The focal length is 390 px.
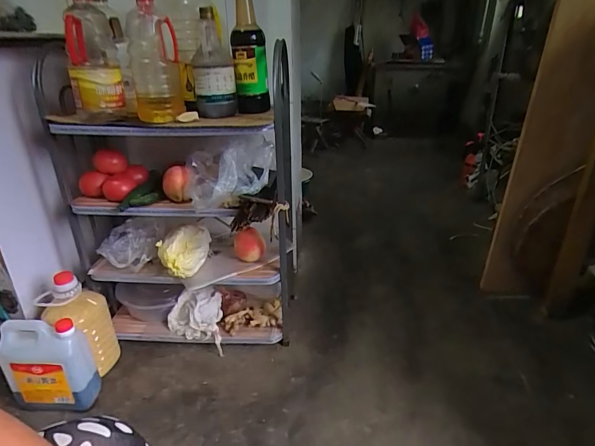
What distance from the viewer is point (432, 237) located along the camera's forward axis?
1.488 metres

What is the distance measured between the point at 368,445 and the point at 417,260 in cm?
76.8

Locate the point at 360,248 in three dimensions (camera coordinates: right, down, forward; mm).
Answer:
(233, 96, 1442)

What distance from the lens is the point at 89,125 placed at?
79.3 cm

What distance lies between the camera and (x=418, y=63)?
8.117 feet

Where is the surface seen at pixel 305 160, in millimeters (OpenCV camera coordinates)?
(49, -389, 2435)

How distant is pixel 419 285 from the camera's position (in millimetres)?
1150

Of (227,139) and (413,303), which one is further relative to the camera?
(413,303)

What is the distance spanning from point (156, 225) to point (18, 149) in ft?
1.141

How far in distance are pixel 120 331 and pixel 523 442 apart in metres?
0.953

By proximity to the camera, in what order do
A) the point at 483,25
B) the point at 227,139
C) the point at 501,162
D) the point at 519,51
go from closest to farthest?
1. the point at 227,139
2. the point at 519,51
3. the point at 501,162
4. the point at 483,25

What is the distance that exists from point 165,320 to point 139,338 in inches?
2.94

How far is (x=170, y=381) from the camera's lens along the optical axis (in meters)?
0.918

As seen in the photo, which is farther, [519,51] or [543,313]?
[519,51]

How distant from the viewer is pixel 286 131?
36.43 inches

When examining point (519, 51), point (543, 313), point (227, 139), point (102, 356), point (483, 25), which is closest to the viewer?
point (227, 139)

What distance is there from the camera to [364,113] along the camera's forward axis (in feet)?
7.909

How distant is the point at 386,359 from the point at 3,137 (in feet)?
3.367

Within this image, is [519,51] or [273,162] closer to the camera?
[273,162]

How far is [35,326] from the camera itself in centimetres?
80.2

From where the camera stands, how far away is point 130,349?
999 millimetres

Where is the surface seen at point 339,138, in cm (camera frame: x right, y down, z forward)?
(29.8, -59.3, 273.3)

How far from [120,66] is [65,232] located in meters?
0.457
